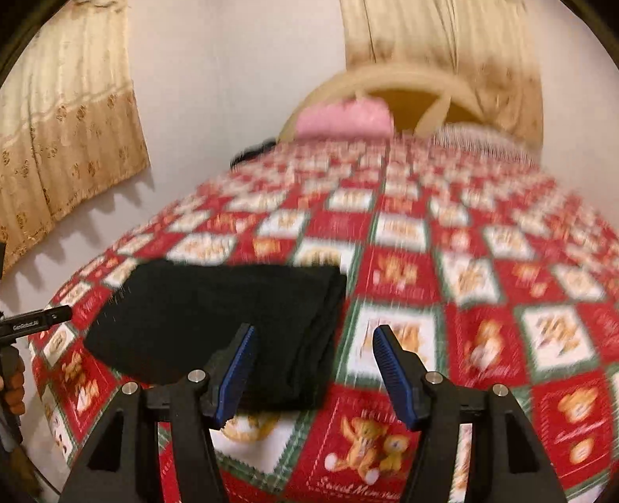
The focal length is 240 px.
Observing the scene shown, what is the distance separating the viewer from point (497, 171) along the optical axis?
0.647 metres

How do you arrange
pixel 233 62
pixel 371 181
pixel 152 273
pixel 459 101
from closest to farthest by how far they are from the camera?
pixel 152 273, pixel 371 181, pixel 459 101, pixel 233 62

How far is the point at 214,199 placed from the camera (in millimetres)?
602

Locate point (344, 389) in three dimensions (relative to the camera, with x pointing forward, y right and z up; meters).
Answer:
(0.157, 0.026, -0.102)

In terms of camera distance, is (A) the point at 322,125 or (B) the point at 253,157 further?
(B) the point at 253,157

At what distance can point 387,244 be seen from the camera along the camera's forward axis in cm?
31.1

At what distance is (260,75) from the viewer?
5.151 feet

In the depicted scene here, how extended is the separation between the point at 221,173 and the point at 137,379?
199.4cm

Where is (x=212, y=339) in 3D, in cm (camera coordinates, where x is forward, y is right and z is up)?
(17.3, -7.8, -6.9)

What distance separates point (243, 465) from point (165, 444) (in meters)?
0.068

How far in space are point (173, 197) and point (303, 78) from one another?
1285mm

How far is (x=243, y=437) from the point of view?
12.8 centimetres

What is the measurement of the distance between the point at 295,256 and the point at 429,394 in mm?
260

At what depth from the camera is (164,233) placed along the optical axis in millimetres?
464

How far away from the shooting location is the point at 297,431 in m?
0.131

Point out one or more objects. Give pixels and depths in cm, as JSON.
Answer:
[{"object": "black pants", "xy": [217, 321], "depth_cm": 18.8}]

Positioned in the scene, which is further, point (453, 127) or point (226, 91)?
point (226, 91)

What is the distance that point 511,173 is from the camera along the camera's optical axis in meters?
0.638
